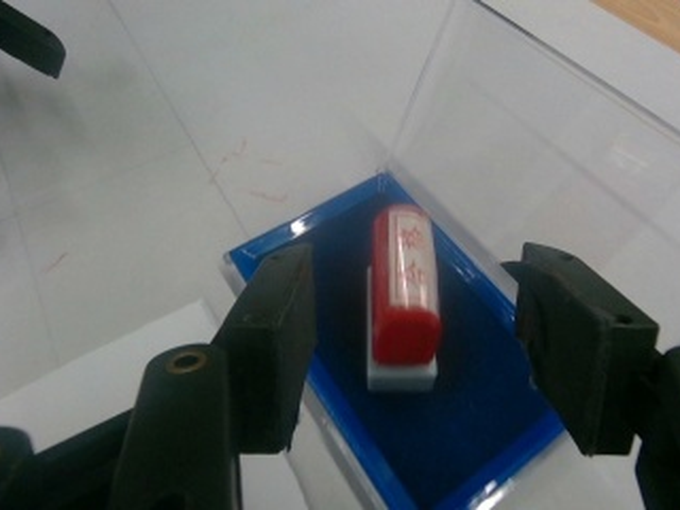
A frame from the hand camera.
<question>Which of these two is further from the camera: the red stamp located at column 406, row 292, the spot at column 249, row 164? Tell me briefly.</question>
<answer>The spot at column 249, row 164, by depth.</answer>
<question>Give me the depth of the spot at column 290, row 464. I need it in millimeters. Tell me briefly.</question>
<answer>Depth: 168 millimetres.</answer>
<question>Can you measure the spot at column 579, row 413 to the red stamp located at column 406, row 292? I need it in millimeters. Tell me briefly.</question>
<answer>approx 69 millimetres</answer>
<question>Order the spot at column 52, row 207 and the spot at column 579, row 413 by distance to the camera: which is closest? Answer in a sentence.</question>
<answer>It looks like the spot at column 579, row 413 is nearer.</answer>
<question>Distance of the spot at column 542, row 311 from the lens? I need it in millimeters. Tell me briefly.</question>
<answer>Somewhere near 86 millimetres.</answer>
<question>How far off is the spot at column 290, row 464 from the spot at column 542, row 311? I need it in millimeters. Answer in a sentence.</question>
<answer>My estimate is 118 millimetres.</answer>
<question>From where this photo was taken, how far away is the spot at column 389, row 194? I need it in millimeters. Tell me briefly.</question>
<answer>212 millimetres from the camera.</answer>
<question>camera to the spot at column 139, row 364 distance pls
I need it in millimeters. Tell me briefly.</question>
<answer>About 192 millimetres from the camera.</answer>
